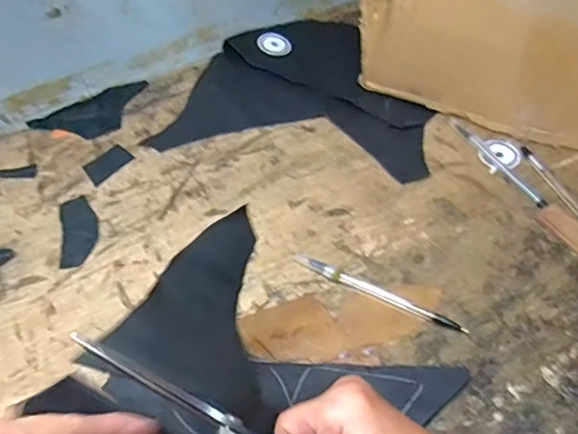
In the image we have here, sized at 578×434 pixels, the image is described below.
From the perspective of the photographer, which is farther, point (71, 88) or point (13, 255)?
point (71, 88)

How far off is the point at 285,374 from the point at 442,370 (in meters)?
0.121

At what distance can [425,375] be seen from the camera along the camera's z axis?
43.3cm

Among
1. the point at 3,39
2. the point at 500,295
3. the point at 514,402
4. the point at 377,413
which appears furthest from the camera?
the point at 3,39

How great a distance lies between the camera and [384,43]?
571 mm

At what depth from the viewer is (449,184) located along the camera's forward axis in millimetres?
556

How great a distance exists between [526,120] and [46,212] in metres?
0.492

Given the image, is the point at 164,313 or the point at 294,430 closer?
the point at 294,430

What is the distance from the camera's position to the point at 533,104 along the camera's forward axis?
1.791 ft

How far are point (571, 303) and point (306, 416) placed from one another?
290 mm

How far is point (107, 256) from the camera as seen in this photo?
533 millimetres

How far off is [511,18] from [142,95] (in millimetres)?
422

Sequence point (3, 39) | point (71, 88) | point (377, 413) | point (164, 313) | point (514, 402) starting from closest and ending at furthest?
point (377, 413) → point (164, 313) → point (514, 402) → point (3, 39) → point (71, 88)

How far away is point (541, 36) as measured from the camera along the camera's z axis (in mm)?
476

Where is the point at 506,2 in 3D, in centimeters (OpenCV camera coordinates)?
(17.7, -17.5, 46.2)

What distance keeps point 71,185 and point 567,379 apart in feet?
1.629

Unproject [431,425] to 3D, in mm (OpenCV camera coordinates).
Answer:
(103, 151, 410)

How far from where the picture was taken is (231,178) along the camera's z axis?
1.923ft

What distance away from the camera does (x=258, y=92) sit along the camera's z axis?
669 mm

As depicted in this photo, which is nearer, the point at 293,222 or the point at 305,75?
the point at 293,222

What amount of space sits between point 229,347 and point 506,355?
0.228 m

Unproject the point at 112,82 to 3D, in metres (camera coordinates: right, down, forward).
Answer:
(-0.216, -0.165, 0.696)

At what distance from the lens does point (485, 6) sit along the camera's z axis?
1.560 ft
